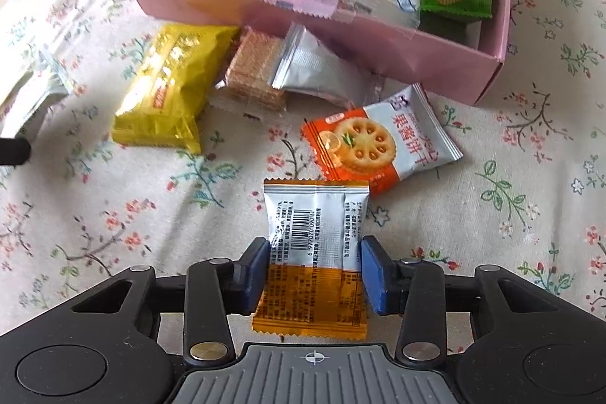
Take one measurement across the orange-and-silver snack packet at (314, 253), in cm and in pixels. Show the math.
Actual size ~ 6.1 cm
Opposite edges: (309, 336), (319, 180)
Size in pixels = sqrt((319 - 309)**2 + (336 - 180)**2) = 156 px
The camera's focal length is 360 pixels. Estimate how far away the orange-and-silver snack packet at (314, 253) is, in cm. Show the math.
Depth = focal length * actual size / size in pixels = 360 * 6.1 / 156 = 14.1 cm
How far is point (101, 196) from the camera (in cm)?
18.9
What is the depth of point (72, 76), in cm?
23.0
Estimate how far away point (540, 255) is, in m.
0.165
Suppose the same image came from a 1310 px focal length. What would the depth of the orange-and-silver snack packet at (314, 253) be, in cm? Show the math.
Depth = focal length * actual size / size in pixels = 1310 * 6.1 / 156 = 51.2 cm
